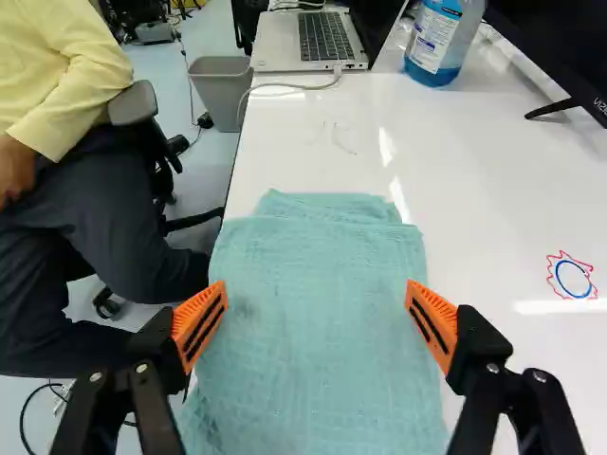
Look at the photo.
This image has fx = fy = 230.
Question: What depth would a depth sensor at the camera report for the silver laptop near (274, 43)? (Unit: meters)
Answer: around 0.466 metres

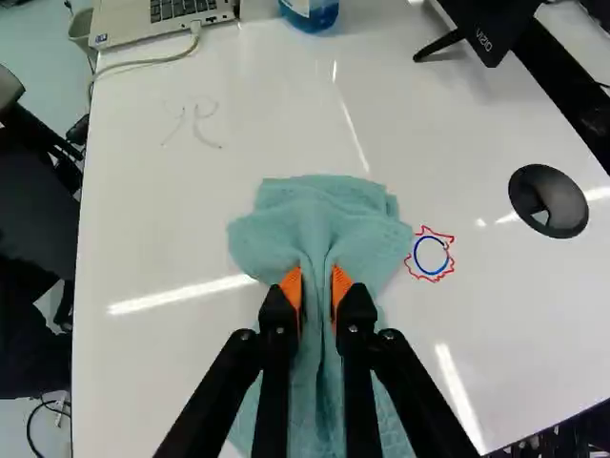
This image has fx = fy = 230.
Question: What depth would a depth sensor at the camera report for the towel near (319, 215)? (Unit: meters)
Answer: around 0.213 metres

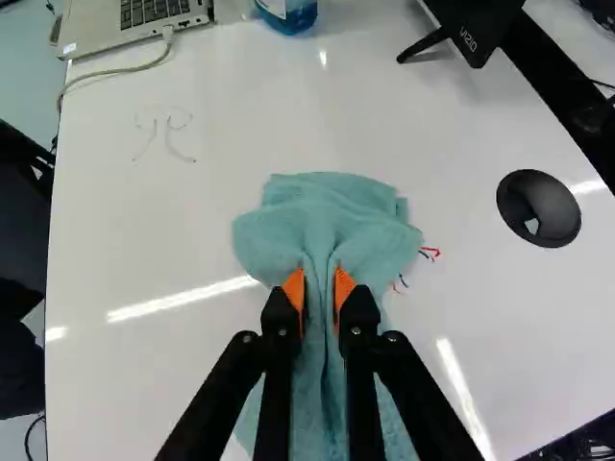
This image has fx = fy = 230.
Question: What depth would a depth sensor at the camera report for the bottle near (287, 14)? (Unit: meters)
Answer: around 0.295 metres

